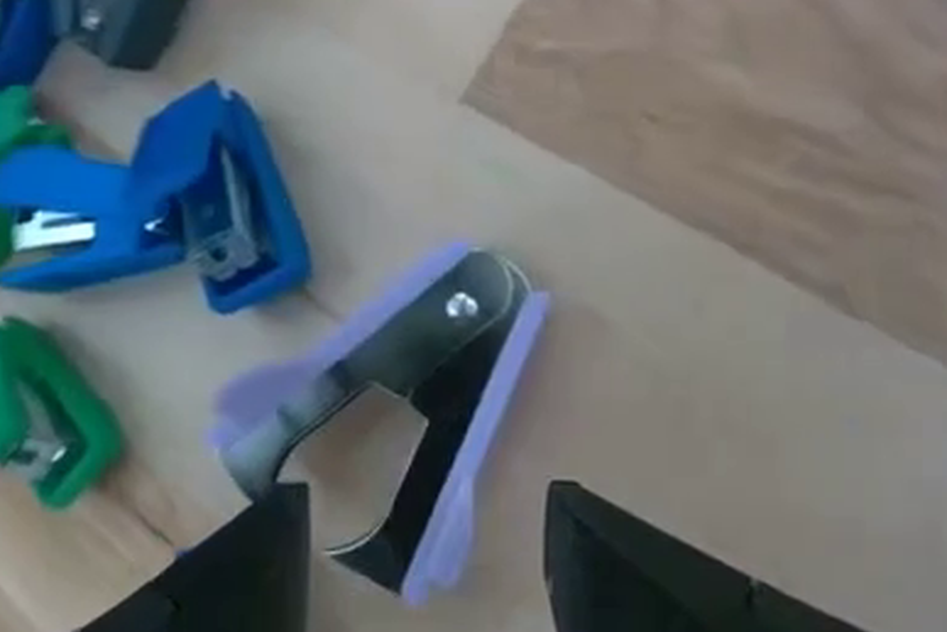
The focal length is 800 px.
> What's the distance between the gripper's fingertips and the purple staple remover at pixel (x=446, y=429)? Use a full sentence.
The purple staple remover at pixel (x=446, y=429) lies roughly 2.1 cm from the fingertips.
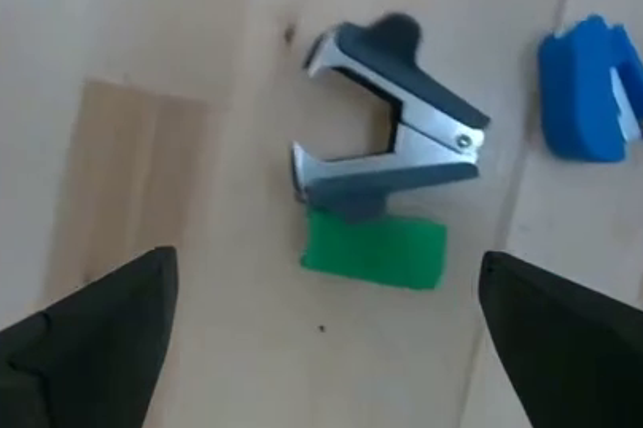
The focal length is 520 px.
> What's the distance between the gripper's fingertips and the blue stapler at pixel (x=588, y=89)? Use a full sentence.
The blue stapler at pixel (x=588, y=89) lies roughly 8.7 cm from the fingertips.
